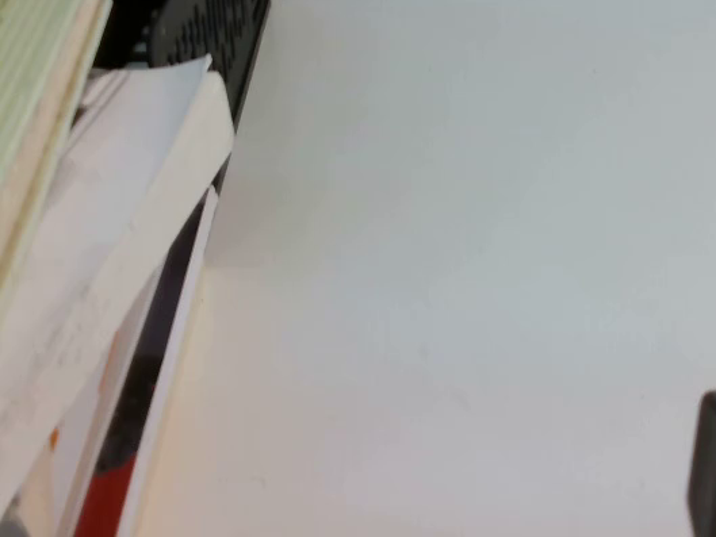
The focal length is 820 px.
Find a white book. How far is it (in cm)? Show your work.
Location: (142, 164)
Edges: (34, 239), (133, 300)
Size in the image = sqrt((133 - 34)^2 + (300 - 239)^2) = 116 px
Physical size ≈ 2.6 cm
Distance = focal length * physical size / size in the image = 820 * 2.6 / 116 = 18.4 cm
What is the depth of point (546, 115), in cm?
44.4
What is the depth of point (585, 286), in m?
0.348
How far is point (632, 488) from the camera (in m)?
0.277
